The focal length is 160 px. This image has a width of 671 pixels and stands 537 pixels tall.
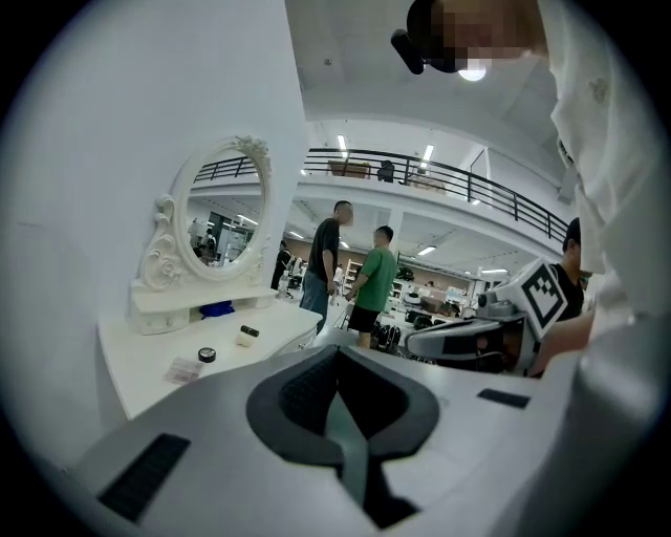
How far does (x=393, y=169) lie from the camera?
9.606ft

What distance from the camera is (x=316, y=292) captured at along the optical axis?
5.204ft

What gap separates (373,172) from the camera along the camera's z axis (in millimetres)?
3082

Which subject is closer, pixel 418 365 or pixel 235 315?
pixel 418 365

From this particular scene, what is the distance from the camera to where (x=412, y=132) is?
3096mm

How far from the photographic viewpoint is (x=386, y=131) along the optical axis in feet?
10.87

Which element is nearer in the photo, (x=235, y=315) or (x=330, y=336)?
(x=235, y=315)

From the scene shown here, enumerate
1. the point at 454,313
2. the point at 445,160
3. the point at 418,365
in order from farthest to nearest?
the point at 445,160, the point at 454,313, the point at 418,365

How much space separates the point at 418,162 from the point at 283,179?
133.43 inches

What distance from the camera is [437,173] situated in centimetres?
281.7

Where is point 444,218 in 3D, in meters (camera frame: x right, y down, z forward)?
(2.015, -0.924, 2.510)

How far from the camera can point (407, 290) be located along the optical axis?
291.8cm

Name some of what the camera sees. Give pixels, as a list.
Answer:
- oval mirror (221,215)

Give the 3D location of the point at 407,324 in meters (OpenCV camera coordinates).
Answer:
(1.481, 1.143, 2.965)

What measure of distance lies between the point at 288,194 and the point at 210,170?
62.1 centimetres

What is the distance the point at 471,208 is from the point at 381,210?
1.78m

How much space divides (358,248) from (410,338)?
17.540 ft

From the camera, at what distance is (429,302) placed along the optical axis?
260.4 centimetres
